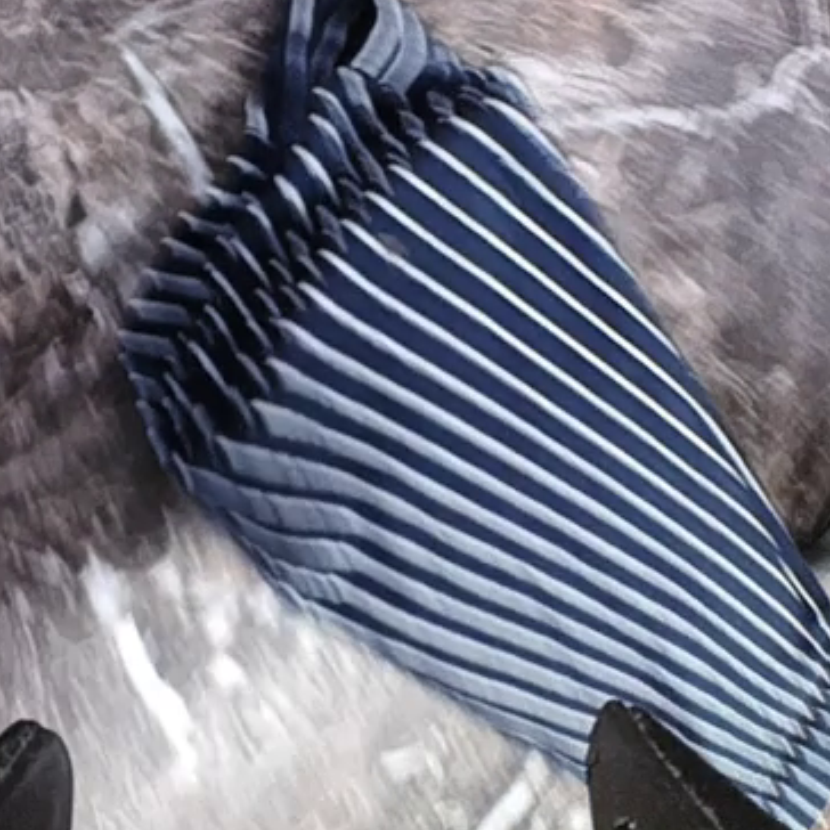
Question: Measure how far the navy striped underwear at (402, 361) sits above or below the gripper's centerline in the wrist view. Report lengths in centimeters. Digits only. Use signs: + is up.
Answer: 2.8

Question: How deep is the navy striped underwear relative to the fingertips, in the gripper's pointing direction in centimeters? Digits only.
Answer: 6.3

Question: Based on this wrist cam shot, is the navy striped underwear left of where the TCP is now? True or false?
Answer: false

